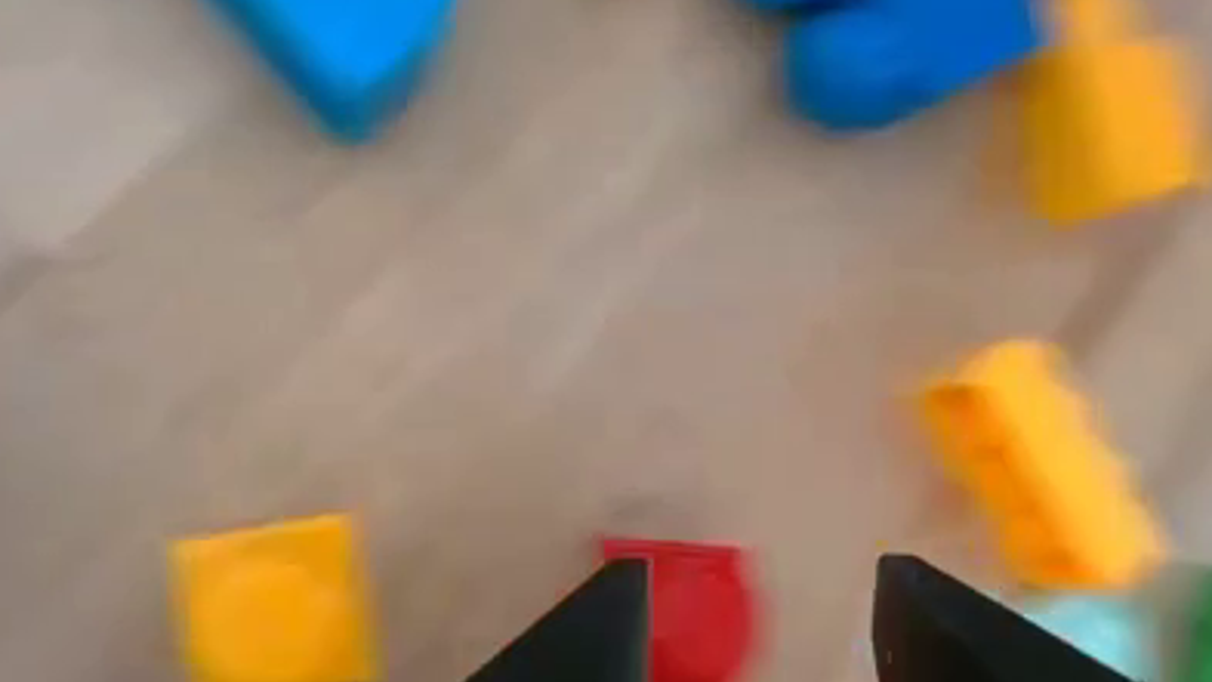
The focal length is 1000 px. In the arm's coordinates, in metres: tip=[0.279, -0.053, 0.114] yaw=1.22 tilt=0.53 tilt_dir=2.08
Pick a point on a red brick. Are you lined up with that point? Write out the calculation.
Red brick: at (692, 680)
Spot straight below the gripper: (515, 523)
Error right in the picture ~ 0.028 m
Error up in the picture ~ -0.031 m
Picture right, in the arm's axes = (cos(yaw), sin(yaw)) = (cos(1.22), sin(1.22)) = (0.344, 0.939)
Picture up, in the arm's axes = (-sin(yaw), cos(yaw)) = (-0.939, 0.344)
Move = error right * picture right + error up * picture up = 0.028 * (0.344, 0.939) + (-0.031) * (-0.939, 0.344) = (0.039, 0.016) m
Target = tip + move = (0.279, -0.053) + (0.039, 0.016) = (0.318, -0.037) m
Length of the move = sqrt(0.039**2 + 0.016**2) = 0.042 m
Lined up (within 0.02 m)? 0.042 >= 0.02, so no
